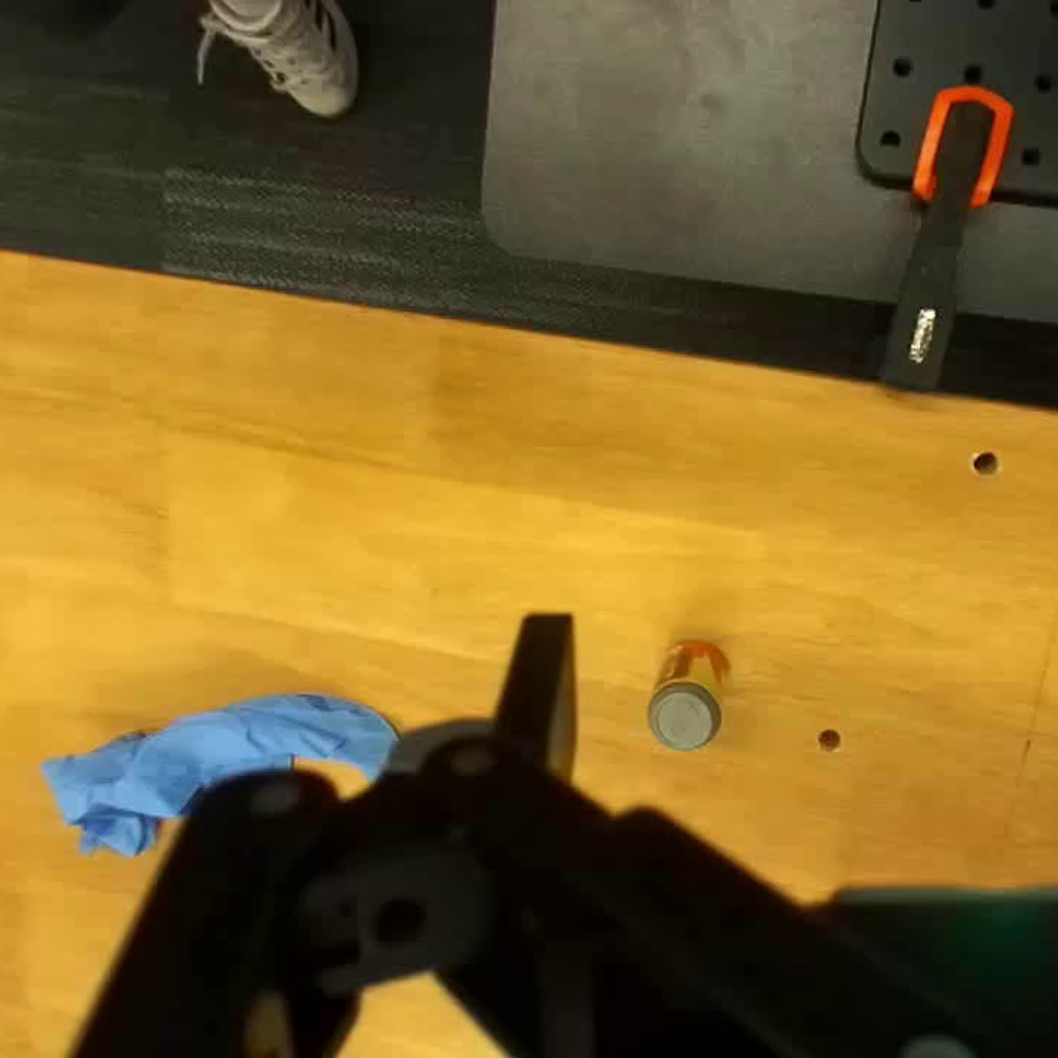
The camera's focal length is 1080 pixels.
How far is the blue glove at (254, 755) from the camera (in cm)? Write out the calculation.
True size ≈ 14.7 cm
Opposite edges: (62, 816), (379, 717)
Size in pixels = sqrt((379 - 62)^2 + (816 - 717)^2) = 332 px
Distance = focal length * true size / size in pixels = 1080 * 14.7 / 332 = 47.8 cm
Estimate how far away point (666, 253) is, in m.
0.454
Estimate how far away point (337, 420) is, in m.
0.473
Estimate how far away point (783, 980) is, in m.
0.075
